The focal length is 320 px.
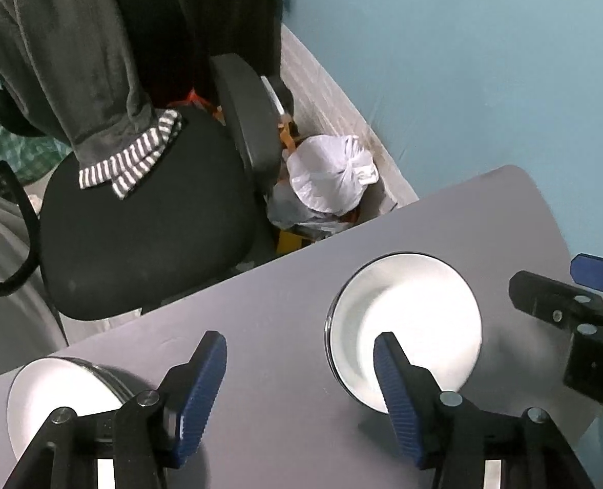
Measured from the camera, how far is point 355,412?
0.786 feet

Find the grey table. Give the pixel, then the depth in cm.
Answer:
(269, 299), 26.6 cm

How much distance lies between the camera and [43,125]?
1.456 feet

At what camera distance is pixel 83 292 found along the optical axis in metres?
0.468

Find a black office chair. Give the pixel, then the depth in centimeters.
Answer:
[136, 228], 51.1 centimeters

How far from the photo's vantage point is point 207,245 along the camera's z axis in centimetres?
51.1

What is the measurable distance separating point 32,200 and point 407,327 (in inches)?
56.42

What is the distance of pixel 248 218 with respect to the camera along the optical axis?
534 mm

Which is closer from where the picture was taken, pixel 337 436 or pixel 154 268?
pixel 337 436

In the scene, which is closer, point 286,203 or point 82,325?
point 286,203

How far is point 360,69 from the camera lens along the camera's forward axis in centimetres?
58.9

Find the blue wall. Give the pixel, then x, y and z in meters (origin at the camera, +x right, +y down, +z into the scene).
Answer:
[505,64], at (0.252, -0.226, 0.284)

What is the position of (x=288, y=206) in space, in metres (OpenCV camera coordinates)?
(-0.032, -0.090, 0.750)

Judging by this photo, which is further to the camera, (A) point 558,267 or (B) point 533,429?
(A) point 558,267

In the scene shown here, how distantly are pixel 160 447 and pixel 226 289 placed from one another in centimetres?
21.0

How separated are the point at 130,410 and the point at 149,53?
609 millimetres

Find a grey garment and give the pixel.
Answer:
[59, 49]

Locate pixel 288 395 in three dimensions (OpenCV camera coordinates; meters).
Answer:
(-0.011, 0.126, 0.242)

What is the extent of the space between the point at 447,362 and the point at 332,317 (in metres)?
0.102

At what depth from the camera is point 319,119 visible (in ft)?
2.911

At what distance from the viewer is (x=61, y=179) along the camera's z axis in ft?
1.734

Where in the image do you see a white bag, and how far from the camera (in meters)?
(331,177), 0.685 meters
